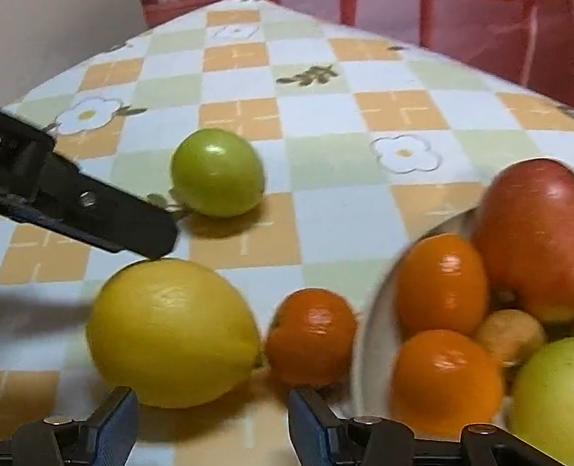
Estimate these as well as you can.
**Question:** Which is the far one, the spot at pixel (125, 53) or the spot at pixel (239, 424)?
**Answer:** the spot at pixel (125, 53)

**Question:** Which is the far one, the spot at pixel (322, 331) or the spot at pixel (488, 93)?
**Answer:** the spot at pixel (488, 93)

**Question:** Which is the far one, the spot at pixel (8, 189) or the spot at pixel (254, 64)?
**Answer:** the spot at pixel (254, 64)

